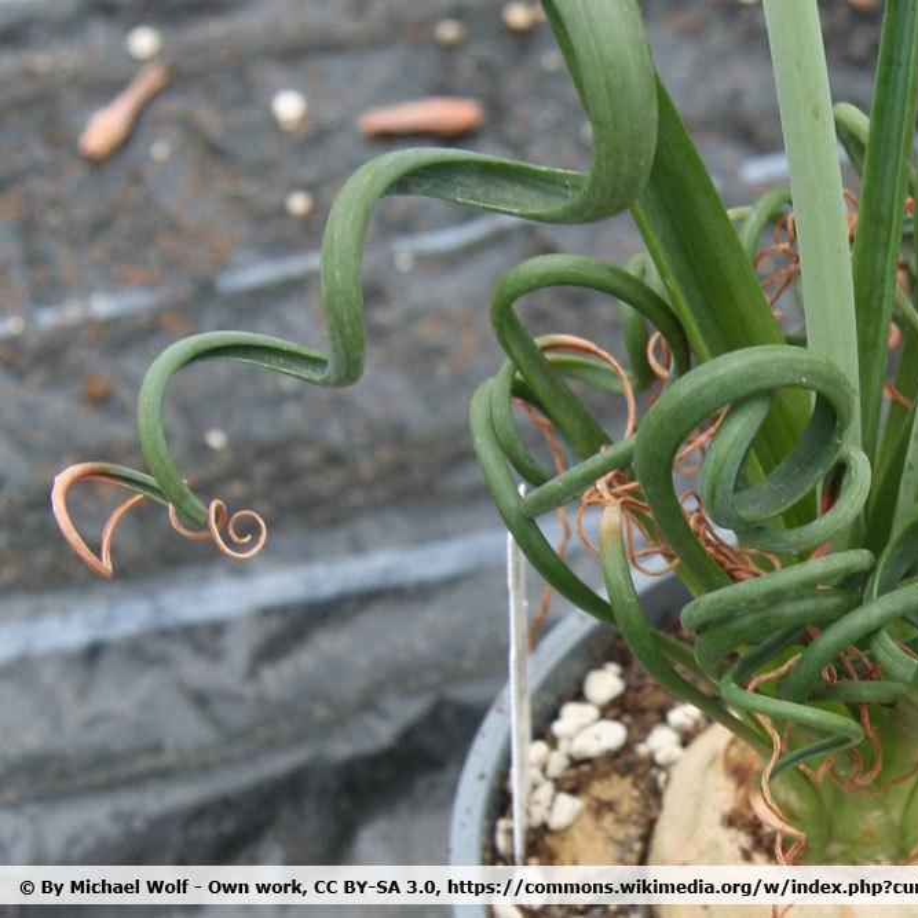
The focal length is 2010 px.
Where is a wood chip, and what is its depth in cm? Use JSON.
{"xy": [424, 117], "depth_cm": 43.7}
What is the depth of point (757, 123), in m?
0.431
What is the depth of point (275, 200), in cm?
42.5
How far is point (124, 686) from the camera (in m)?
0.343
